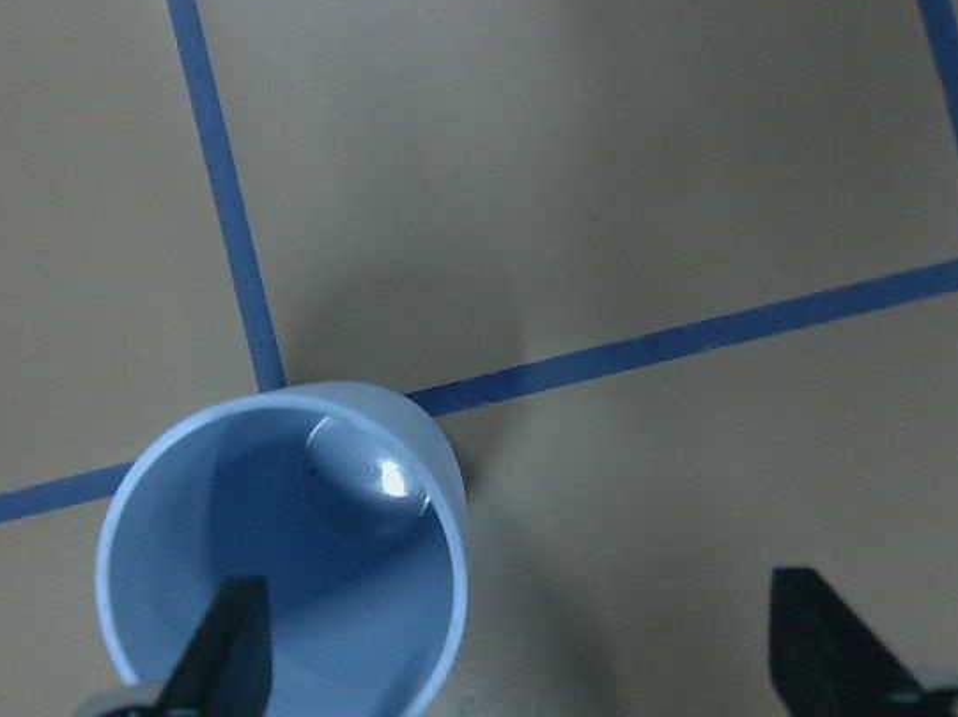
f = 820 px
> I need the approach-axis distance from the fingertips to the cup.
9.9 centimeters
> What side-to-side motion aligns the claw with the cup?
5.5 centimeters left
